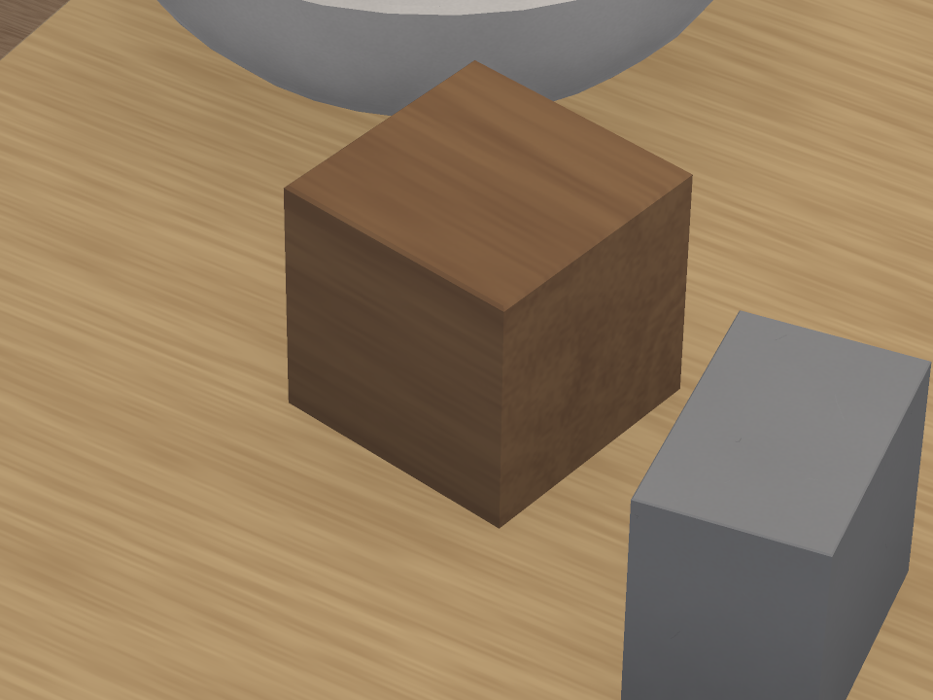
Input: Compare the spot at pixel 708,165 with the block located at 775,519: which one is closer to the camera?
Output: The block located at 775,519.
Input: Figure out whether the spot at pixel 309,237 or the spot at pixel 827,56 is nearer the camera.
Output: The spot at pixel 309,237.
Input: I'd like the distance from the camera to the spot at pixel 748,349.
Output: 0.734 m.
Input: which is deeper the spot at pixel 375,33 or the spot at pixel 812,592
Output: The spot at pixel 375,33.
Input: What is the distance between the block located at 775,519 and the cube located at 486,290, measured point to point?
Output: 0.076 m.
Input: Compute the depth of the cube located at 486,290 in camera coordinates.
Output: 0.742 m.
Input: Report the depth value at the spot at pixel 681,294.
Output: 0.788 m.
